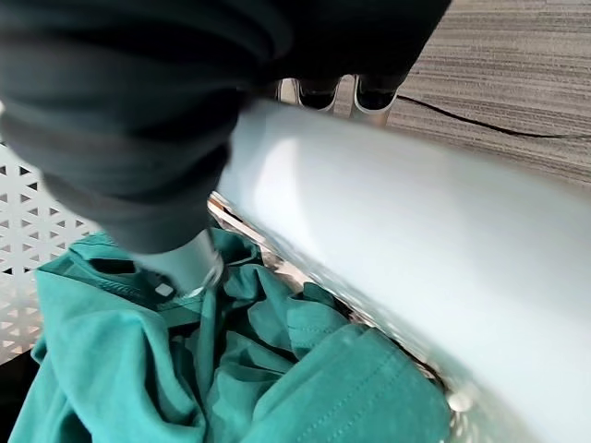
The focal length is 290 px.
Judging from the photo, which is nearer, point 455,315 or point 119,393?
point 455,315

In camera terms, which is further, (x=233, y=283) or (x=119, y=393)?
(x=233, y=283)

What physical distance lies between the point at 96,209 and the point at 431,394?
9.7cm

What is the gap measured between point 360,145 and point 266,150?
0.075ft

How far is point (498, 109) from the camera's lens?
1.756ft

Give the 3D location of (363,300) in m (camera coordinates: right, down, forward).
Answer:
(0.021, 0.017, 0.074)

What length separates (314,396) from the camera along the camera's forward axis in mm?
81

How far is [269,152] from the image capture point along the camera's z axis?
71 mm

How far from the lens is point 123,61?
5.0 cm

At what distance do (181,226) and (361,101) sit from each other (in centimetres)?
8.6

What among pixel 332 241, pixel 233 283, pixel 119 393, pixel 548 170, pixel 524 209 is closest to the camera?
pixel 524 209

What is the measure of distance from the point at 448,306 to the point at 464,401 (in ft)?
0.100

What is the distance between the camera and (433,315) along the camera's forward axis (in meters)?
0.063

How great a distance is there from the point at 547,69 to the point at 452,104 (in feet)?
0.518

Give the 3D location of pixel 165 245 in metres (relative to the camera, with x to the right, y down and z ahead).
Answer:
(-0.030, 0.003, 0.077)

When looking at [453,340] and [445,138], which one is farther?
[445,138]

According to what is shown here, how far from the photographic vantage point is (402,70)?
93 mm

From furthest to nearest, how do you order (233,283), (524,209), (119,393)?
1. (233,283)
2. (119,393)
3. (524,209)

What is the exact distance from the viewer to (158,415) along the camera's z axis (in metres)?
0.104

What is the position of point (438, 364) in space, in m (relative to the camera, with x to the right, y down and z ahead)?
(0.038, 0.031, 0.070)

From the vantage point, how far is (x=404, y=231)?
0.198 feet

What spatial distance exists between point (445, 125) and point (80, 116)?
25.95 inches

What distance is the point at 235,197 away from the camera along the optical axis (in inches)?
3.22
